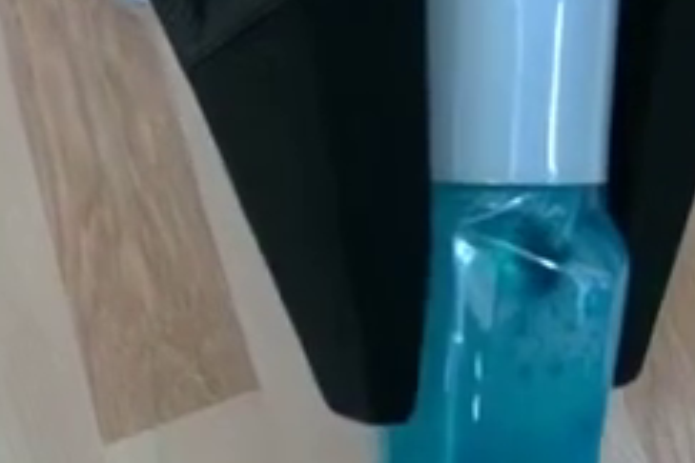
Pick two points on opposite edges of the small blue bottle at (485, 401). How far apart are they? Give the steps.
Real span ≈ 1.6 cm
Endpoints: (418, 395), (603, 413)
Span in pixels = √((603 − 418)² + (413 − 395)²) = 186 px
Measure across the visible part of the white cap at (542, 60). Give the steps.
Real span ≈ 1.6 cm
Endpoints: (430, 60), (613, 60)
Span in pixels = 613 − 430 = 183 px
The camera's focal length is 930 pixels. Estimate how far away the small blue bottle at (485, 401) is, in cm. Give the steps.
Depth = focal length × real span / span in pixels = 930 × 1.6 / 186 = 8.0 cm
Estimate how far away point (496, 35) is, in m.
0.07
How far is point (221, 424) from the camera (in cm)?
24.6
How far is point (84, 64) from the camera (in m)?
0.28
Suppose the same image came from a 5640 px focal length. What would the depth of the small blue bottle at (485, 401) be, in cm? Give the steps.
Depth = focal length × real span / span in pixels = 5640 × 1.6 / 186 = 48.5 cm
